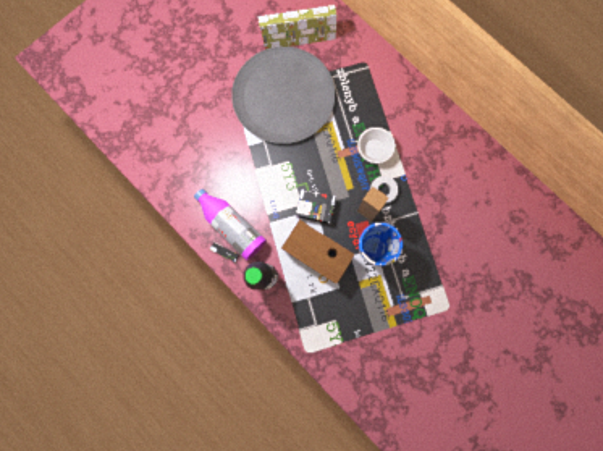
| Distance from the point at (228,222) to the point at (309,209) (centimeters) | 18.6 |
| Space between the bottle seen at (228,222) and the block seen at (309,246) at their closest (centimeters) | 4.3 |
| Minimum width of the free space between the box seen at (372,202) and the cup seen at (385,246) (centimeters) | 2.0 |
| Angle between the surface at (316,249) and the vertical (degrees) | 90 |
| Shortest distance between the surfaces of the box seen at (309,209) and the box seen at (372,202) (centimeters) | 5.8 |
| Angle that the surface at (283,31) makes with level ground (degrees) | 89 |
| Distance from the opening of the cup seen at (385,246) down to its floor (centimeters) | 12.7 |
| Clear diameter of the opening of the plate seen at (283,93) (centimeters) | 25.3 |
